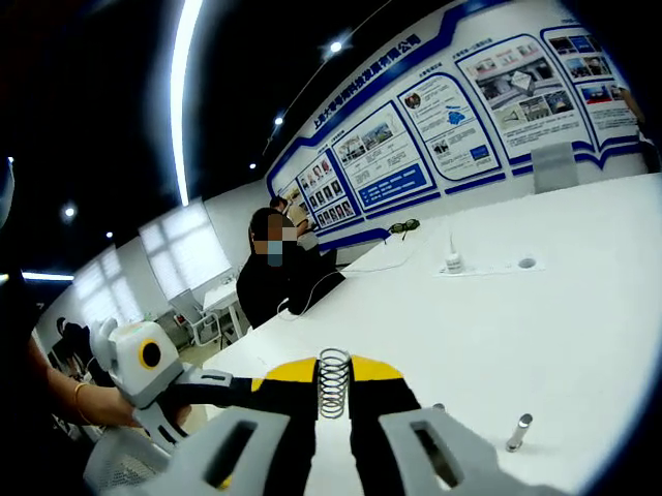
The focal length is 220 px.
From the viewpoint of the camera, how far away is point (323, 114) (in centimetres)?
263.1

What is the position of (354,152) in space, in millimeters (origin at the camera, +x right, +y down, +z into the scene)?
(251, -1346, 2613)

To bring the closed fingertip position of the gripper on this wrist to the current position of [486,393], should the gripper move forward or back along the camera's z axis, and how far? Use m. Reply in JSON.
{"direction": "forward", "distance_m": 0.031}

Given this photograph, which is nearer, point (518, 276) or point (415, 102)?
point (518, 276)

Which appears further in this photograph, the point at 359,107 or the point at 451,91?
the point at 359,107

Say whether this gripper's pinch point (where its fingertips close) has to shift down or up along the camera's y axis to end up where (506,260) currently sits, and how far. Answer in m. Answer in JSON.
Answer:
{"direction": "up", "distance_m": 0.050}

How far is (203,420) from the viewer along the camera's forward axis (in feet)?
3.877

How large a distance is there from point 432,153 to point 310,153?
2.024 meters

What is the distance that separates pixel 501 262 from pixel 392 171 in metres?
2.258

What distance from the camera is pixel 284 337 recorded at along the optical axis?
532mm

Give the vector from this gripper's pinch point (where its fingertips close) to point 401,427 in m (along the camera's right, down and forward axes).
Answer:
(0.016, -0.011, -0.079)

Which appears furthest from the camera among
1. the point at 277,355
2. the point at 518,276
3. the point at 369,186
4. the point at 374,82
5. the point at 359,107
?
the point at 369,186

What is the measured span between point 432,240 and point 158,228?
5086 millimetres

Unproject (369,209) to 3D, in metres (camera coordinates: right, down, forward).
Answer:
(0.481, -0.639, 2.947)

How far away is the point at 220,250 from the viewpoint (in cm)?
432.1

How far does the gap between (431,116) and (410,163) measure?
0.616 metres

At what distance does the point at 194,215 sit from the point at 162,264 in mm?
1303

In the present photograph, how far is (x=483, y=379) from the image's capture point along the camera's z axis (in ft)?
0.575

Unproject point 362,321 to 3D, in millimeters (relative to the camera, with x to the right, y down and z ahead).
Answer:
(59, 143, 449)

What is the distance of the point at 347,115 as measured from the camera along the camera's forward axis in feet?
7.746

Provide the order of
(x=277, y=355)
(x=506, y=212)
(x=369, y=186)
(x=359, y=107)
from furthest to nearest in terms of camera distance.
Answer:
1. (x=369, y=186)
2. (x=359, y=107)
3. (x=506, y=212)
4. (x=277, y=355)

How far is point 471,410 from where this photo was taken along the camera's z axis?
0.148 m

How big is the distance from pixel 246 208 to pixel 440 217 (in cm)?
465.8

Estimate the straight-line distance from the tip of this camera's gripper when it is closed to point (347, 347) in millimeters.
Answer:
280

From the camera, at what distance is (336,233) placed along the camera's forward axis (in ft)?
12.394

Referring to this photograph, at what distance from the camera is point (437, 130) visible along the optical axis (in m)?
1.711
